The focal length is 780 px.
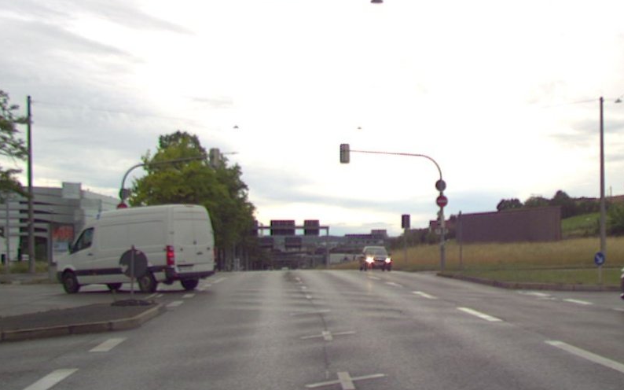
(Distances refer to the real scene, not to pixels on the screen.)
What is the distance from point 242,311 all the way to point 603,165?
4368 cm

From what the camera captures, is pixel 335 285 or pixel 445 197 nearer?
pixel 335 285

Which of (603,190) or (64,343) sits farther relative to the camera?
(603,190)

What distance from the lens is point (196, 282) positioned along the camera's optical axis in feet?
78.6

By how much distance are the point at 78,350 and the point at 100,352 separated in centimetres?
53

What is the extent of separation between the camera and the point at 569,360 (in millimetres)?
8998

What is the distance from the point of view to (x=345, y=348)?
10416mm

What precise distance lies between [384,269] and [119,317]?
32.7m

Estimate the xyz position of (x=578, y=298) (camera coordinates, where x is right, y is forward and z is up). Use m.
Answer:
(7.01, 19.87, -2.64)

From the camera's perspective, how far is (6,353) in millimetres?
11384

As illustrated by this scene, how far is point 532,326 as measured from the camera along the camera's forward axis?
41.9 ft

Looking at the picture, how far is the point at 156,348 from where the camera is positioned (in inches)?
445

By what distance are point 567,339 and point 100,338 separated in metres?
7.26

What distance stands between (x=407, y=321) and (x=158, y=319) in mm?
4991

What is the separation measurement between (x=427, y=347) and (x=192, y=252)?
564 inches

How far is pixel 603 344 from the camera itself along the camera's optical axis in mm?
10290

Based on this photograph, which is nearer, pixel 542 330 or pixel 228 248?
pixel 542 330

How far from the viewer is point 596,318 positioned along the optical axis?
14079mm

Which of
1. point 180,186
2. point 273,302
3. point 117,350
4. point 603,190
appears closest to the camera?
point 117,350

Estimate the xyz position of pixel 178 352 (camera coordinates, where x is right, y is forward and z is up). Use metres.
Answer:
(-1.74, 10.59, -2.05)

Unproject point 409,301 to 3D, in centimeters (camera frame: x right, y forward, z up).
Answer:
(239, 1871, -252)

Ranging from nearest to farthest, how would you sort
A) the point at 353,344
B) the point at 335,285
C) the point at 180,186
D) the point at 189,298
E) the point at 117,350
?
the point at 353,344 < the point at 117,350 < the point at 189,298 < the point at 335,285 < the point at 180,186

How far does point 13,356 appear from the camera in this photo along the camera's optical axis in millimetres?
10958
